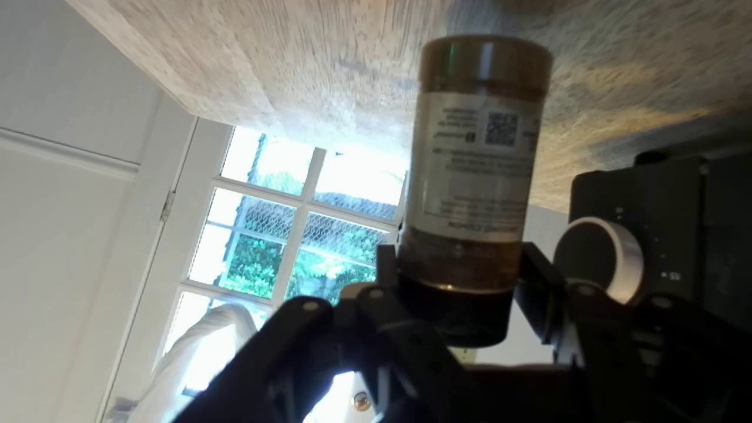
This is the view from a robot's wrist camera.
**Question:** Give the bottle's coordinates in the camera frame, in centimeters, with axes x right, y down, z forward.
**Answer:** (3.1, -4.2, 12.7)

**Question:** How many centimeters is the label from the camera along each axis? The axes are x right, y down, z forward; give signed x, y, z.
**Answer:** (2.9, -2.5, 12.9)

